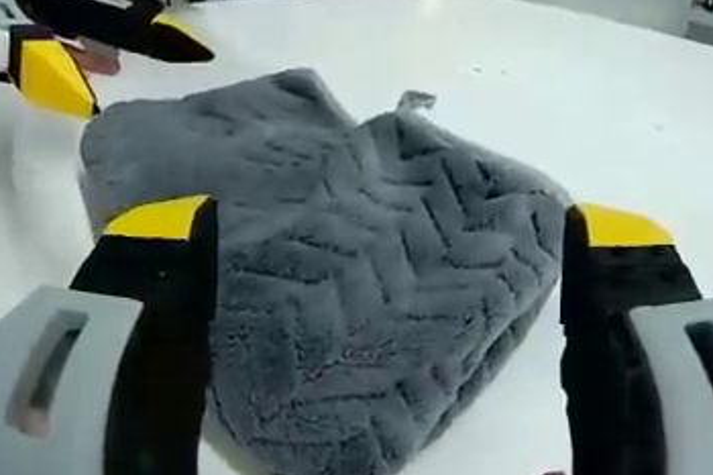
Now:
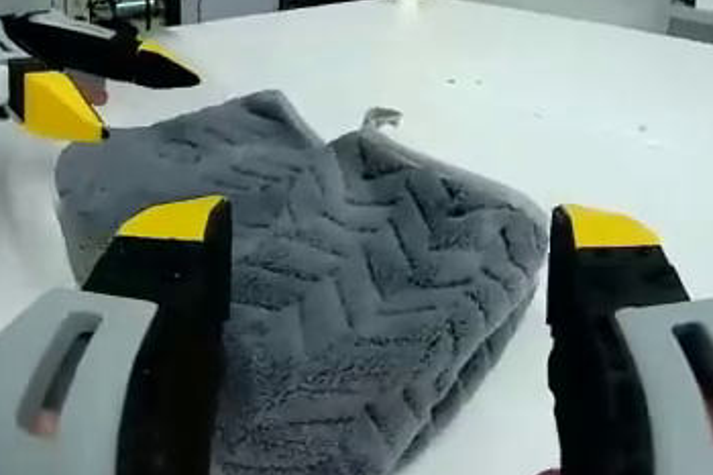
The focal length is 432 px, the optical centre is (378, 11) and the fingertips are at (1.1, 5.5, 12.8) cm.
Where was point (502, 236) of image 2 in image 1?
[532, 221]
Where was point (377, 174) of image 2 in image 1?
[414, 154]
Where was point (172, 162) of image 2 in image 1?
[203, 135]
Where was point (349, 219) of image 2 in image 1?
[384, 196]
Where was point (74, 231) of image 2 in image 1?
[101, 202]
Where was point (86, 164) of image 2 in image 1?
[116, 134]
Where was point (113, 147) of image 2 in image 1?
[140, 119]
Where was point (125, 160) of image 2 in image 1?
[155, 131]
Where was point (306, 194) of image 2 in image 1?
[344, 171]
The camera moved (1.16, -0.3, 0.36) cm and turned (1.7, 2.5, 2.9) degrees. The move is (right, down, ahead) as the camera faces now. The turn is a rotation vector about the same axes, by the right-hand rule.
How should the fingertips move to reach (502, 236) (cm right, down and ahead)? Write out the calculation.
Same point in image 1: (532, 221)
Lens distortion: too large to triangulate
Depth by eye ≈ 15.2 cm
Right of the camera ≈ 5.0 cm
Down from the camera ≈ 9.1 cm
From the fingertips = (right, down, depth) − fingertips = (5.0, 9.1, 15.2) − (1.1, 5.5, 12.8) = (3.9, 3.6, 2.4) cm
Between the fingers? no
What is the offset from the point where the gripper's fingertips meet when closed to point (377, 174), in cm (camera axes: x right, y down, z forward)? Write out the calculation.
Same point in image 1: (414, 154)
Lens distortion: small
With the camera's turn undone = (414, 154) rotated by (-1.7, -2.5, -2.9) degrees = (403, 166)
Parallax in x = 403 − 377 = 26 px
Pixels from centre = 403 − 378 = 25 px
Depth = (focal length × move right − pixels from centre × move ahead) ÷ parallax = (432 × 1.16 − 25 × 0.36) ÷ 26 = (501.12 − 9) ÷ 26 = 492.12 ÷ 26 = 18.9 cm
Right of the camera ≈ 0.0 cm
Down from the camera ≈ 7.5 cm
From the fingertips = (right, down, depth) − fingertips = (0.0, 7.5, 18.9) − (1.1, 5.5, 12.8) = (-1.1, 2.0, 6.1) cm
Between the fingers? no
